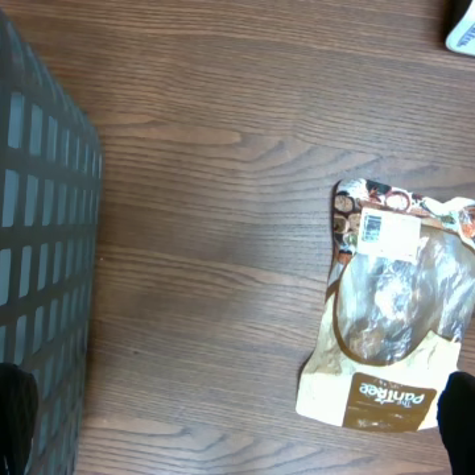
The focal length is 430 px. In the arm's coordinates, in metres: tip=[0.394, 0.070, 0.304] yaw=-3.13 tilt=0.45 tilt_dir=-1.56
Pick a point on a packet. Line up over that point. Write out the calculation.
Packet: at (421, 246)
Going straight down, the gripper lands at: (232, 271)
Offset right in the picture ≈ 0.172 m
Offset up in the picture ≈ 0.027 m
Picture right, in the arm's axes = (cos(yaw), sin(yaw)) = (cos(-3.13), sin(-3.13)) = (-1.000, -0.012)
Picture up, in the arm's axes = (-sin(yaw), cos(yaw)) = (0.012, -1.000)
Move = offset right × picture right + offset up × picture up = 0.172 × (-1.000, -0.012) + 0.027 × (0.012, -1.000) = (-0.172, -0.029) m
Goal = tip + move = (0.394, 0.070) + (-0.172, -0.029) = (0.222, 0.041) m
Distance to move = √((-0.172)² + (-0.029)²) = 0.174 m
Lined up already (within 0.02 m)? 0.174 ≥ 0.02, so no
